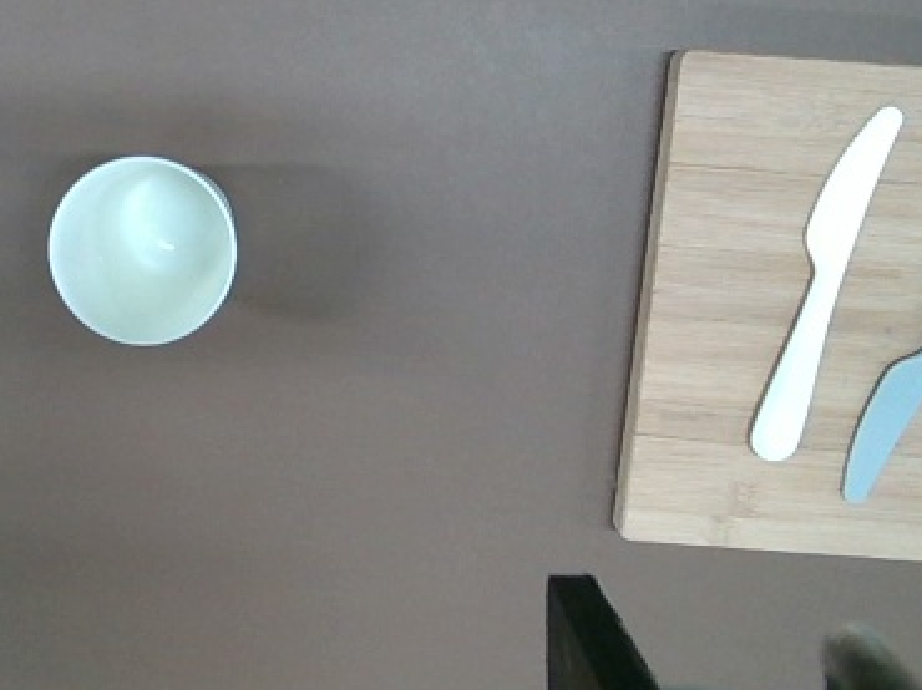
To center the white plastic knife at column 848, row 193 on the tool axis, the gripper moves 25.4 centimetres right and 4.9 centimetres up.
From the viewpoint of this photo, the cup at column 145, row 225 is 46.3 centimetres away.
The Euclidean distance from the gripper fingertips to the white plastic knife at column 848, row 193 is 38.2 centimetres.
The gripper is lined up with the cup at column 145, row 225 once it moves 7.2 centimetres left and 3.2 centimetres up.
